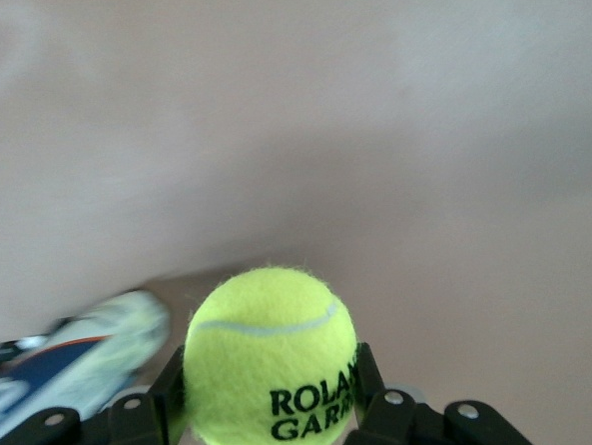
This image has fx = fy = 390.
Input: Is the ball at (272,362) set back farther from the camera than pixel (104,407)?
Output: nope
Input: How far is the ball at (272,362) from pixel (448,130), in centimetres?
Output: 28.8 centimetres
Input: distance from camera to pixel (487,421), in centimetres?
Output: 10.0 centimetres
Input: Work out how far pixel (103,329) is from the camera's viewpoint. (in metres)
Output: 0.360 metres
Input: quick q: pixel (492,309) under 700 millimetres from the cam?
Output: yep
